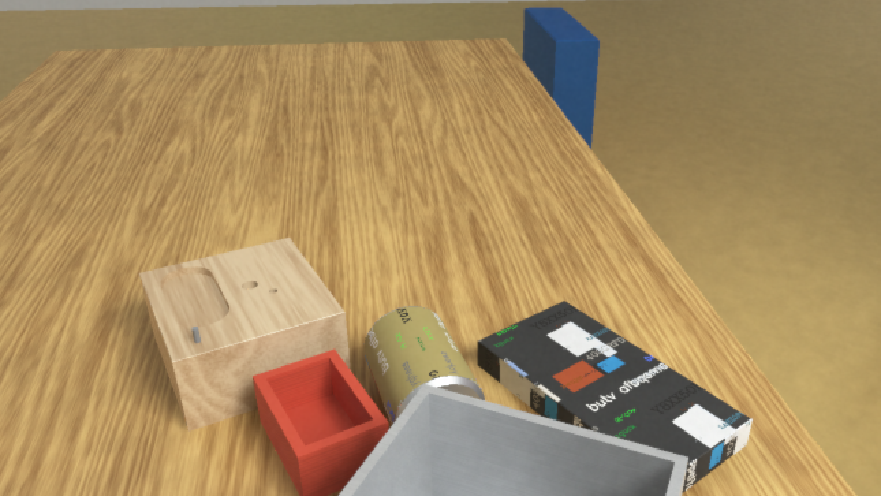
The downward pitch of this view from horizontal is 29 degrees.
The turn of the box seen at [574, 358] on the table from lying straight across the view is 55 degrees.
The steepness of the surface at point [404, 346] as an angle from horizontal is 21 degrees.
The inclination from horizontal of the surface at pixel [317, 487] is 90 degrees.
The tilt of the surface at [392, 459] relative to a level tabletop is 90 degrees.
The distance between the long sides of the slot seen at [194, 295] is 0.045 m.
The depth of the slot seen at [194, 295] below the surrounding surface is 0.007 m.
